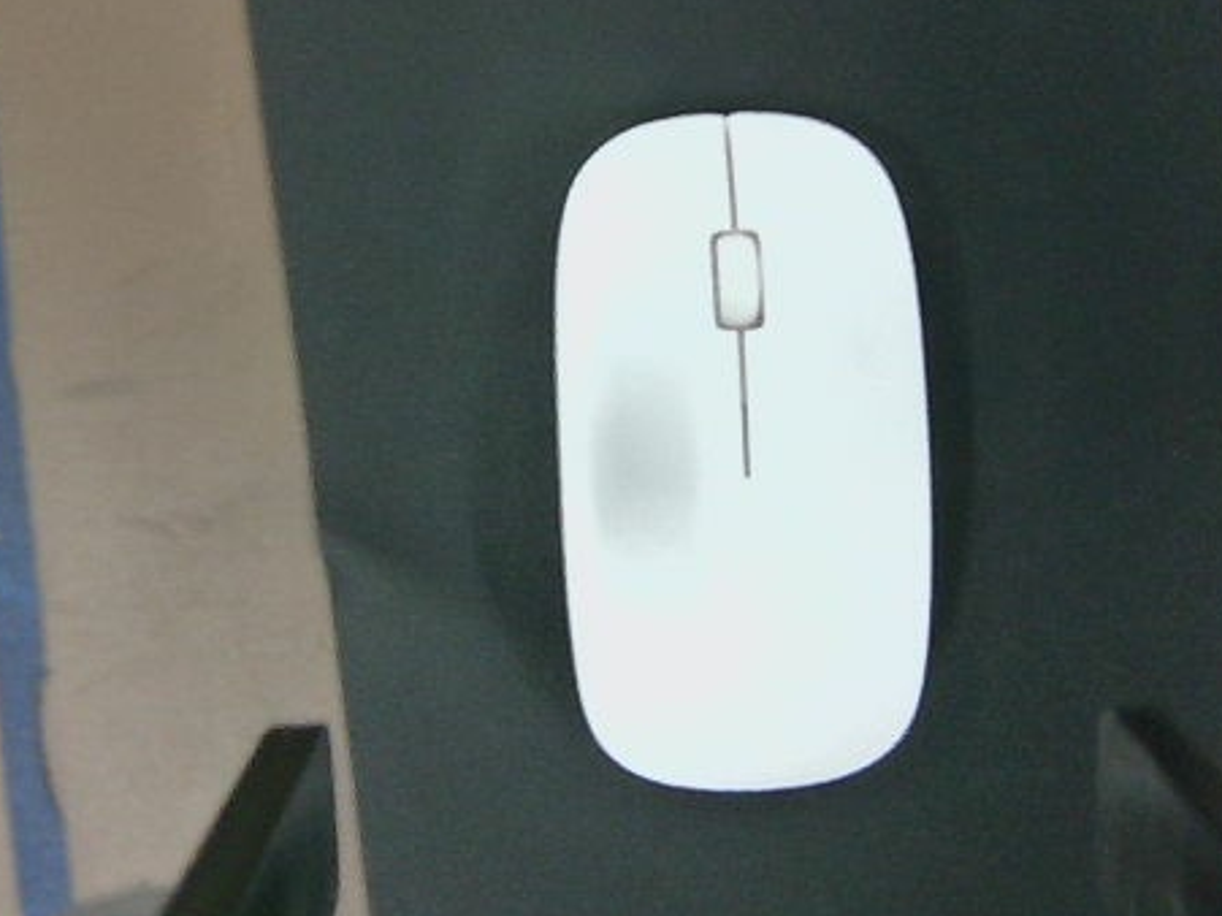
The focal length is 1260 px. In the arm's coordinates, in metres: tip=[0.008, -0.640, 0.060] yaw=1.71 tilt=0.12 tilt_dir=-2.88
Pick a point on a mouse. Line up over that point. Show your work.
Mouse: at (738, 318)
Spot straight below the gripper: (694, 654)
Error right in the picture ≈ 0.007 m
Error up in the picture ≈ 0.053 m
Picture right, in the arm's axes = (cos(yaw), sin(yaw)) = (cos(1.71), sin(1.71)) = (-0.139, 0.990)
Picture up, in the arm's axes = (-sin(yaw), cos(yaw)) = (-0.990, -0.139)
Move = error right × picture right + error up × picture up = 0.007 × (-0.139, 0.990) + 0.053 × (-0.990, -0.139) = (-0.053, 0.000) m
Goal = tip + move = (0.008, -0.640) + (-0.053, 0.000) = (-0.045, -0.640) m
Length of the move = √((-0.053)² + 0.000²) = 0.053 m
Already lined up (within 0.02 m)? 0.053 ≥ 0.02, so no
